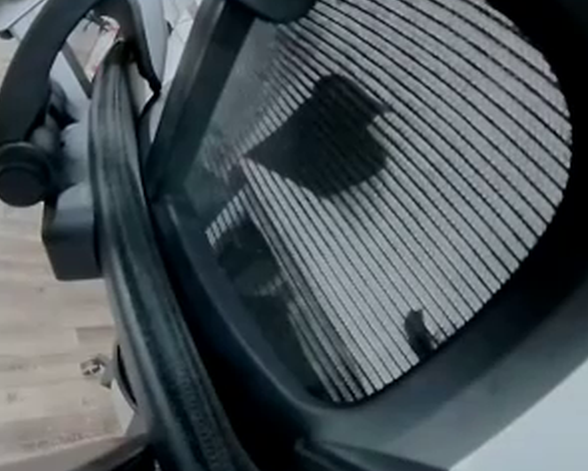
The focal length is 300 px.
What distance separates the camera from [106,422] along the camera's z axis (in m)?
0.673

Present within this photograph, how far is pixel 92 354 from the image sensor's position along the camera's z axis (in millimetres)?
782

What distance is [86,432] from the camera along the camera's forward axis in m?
0.609

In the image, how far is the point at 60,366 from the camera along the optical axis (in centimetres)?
67.4

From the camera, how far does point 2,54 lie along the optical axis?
1.419 meters

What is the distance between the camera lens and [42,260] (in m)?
0.846
